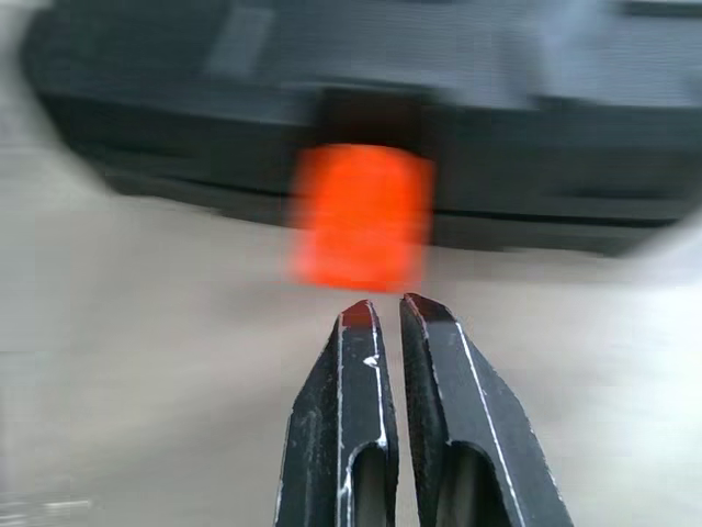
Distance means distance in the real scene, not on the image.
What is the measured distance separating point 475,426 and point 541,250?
0.099 m

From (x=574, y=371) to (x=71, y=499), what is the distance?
0.148m

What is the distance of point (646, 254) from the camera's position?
0.472 feet

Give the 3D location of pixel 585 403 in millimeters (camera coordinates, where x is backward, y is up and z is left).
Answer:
(-125, -41, -70)

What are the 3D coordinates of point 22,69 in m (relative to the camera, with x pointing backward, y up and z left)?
(-0.131, 0.059, 0.098)

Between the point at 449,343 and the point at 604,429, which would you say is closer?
the point at 449,343

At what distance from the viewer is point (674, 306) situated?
0.138 m

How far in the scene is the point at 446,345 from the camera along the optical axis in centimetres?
7.1

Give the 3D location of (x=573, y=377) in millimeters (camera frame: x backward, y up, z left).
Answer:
(-129, -34, -68)

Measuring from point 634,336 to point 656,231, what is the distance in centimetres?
3.7

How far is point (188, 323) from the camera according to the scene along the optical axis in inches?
5.28

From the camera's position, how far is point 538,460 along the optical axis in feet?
0.189

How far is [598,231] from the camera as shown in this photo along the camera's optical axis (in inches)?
5.60

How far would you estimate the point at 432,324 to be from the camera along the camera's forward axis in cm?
7.6

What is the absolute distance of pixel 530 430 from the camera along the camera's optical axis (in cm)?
6.1

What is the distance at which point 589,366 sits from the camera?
0.130 meters

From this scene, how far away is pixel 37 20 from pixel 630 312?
20.9 centimetres

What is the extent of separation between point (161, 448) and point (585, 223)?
0.480 feet

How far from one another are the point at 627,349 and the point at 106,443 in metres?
0.159
